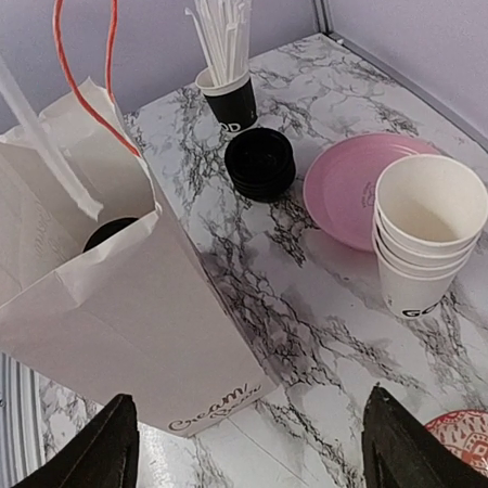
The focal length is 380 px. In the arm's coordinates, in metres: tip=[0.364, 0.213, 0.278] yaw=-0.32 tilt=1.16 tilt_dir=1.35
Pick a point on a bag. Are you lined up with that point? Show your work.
Bag: at (175, 352)
Spot straight below the gripper: (318, 463)
Gap right in the picture ≈ -0.071 m
Gap up in the picture ≈ 0.063 m
Picture right, in the arm's axes = (cos(yaw), sin(yaw)) = (cos(-0.32), sin(-0.32)) = (0.949, -0.315)
Picture up, in the arm's axes = (-sin(yaw), cos(yaw)) = (0.315, 0.949)
Move = gap right × picture right + gap up × picture up = -0.071 × (0.949, -0.315) + 0.063 × (0.315, 0.949) = (-0.048, 0.082) m
Target = tip + move = (0.364, 0.213) + (-0.048, 0.082) = (0.316, 0.295) m
Distance to move = √((-0.048)² + 0.082²) = 0.095 m
Lined up (within 0.02 m)? 0.095 ≥ 0.02, so no
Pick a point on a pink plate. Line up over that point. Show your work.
Pink plate: at (347, 183)
Spot straight below the gripper: (318, 463)
Gap right in the picture ≈ 0.078 m
Gap up in the picture ≈ 0.330 m
Picture right, in the arm's axes = (cos(yaw), sin(yaw)) = (cos(-0.32), sin(-0.32)) = (0.949, -0.315)
Picture up, in the arm's axes = (-sin(yaw), cos(yaw)) = (0.315, 0.949)
Move = gap right × picture right + gap up × picture up = 0.078 × (0.949, -0.315) + 0.330 × (0.315, 0.949) = (0.178, 0.289) m
Target = tip + move = (0.364, 0.213) + (0.178, 0.289) = (0.542, 0.502) m
Distance to move = √(0.178² + 0.289²) = 0.339 m
Already lined up (within 0.02 m)? 0.339 ≥ 0.02, so no
